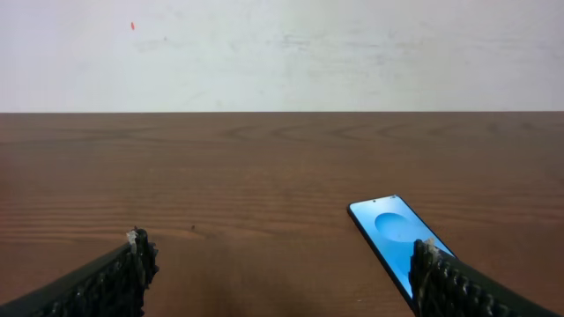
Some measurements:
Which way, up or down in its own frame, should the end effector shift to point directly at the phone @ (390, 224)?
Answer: down
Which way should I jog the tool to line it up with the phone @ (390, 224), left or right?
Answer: right
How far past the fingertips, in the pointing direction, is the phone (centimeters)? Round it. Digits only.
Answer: 19
